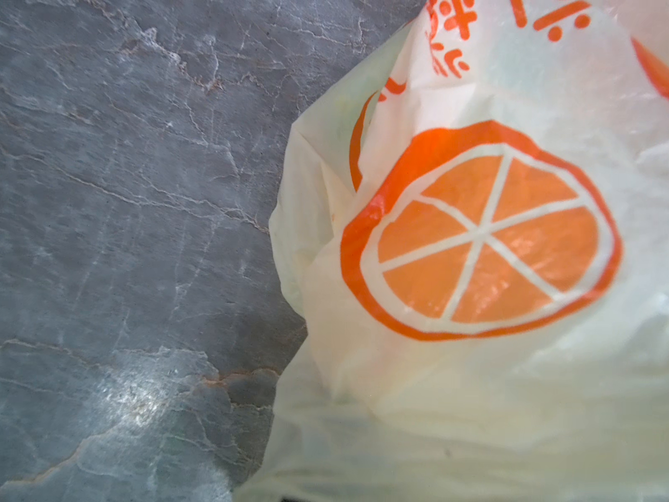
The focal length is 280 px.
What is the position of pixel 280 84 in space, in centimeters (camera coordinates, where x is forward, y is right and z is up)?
(14.9, -2.9, 8.3)

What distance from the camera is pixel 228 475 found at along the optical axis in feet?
0.41

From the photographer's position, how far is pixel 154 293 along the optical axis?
0.12 metres

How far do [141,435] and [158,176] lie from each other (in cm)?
10.2

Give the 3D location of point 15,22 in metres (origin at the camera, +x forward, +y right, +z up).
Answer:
(0.119, -0.134, 0.090)

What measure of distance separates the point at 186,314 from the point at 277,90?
0.372ft

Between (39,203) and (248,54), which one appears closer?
(39,203)

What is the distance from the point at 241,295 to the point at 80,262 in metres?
0.06

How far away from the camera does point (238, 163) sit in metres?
0.14

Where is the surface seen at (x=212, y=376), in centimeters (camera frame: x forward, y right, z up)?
(12.7, -5.4, -5.1)

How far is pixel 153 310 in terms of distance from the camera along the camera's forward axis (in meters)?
0.12

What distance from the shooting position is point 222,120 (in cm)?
13.8

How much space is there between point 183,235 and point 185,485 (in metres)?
0.10

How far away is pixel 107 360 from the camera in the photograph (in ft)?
0.38

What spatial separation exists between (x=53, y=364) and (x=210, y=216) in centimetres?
7.8

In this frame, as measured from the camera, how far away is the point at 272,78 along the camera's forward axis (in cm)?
14.8

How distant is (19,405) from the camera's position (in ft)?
0.35

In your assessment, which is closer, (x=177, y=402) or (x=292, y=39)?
(x=177, y=402)

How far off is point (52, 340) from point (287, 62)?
0.518ft

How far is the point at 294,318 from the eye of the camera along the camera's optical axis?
0.14 metres
